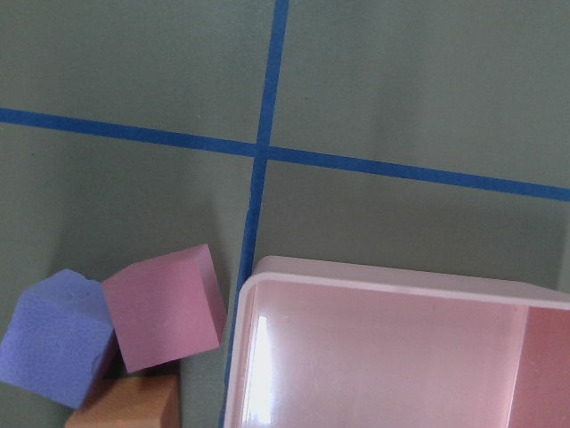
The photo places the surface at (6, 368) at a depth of two hundred fifty-two millimetres.
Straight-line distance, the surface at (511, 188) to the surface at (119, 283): two hundred ninety-seven millimetres.
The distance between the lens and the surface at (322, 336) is three hundred twenty-three millimetres.
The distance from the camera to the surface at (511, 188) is three hundred twenty-six millimetres.
